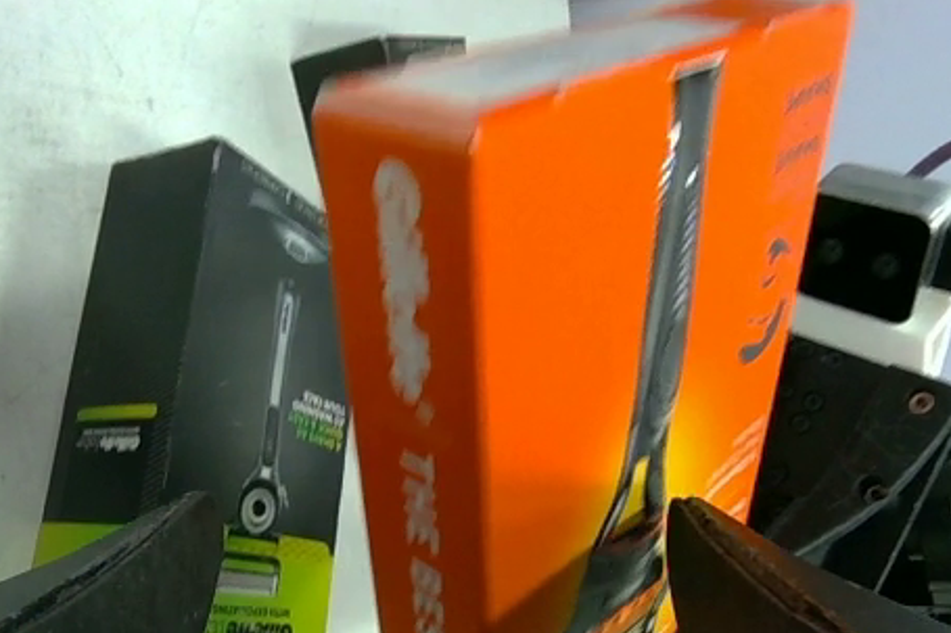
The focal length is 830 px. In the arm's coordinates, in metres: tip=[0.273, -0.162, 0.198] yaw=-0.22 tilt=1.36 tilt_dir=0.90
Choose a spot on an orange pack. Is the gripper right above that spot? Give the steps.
Orange pack: pixel (416, 385)
Going straight down, the gripper lands at: (446, 509)
Error right in the image ≈ -0.048 m
Error up in the image ≈ 0.011 m
Image right, in the arm's axes = (cos(yaw), sin(yaw)) = (cos(-0.22), sin(-0.22)) = (0.976, -0.218)
Image up, in the arm's axes = (-sin(yaw), cos(yaw)) = (0.218, 0.976)
Move = error right * image right + error up * image up = -0.048 * (0.976, -0.218) + 0.011 * (0.218, 0.976) = (-0.044, 0.021) m
New position = tip + move = (0.273, -0.162) + (-0.044, 0.021) = (0.229, -0.141) m
Length of the move = sqrt((-0.044)^2 + 0.021^2) = 0.049 m
Lined up (within 0.02 m)? 0.049 >= 0.02, so no
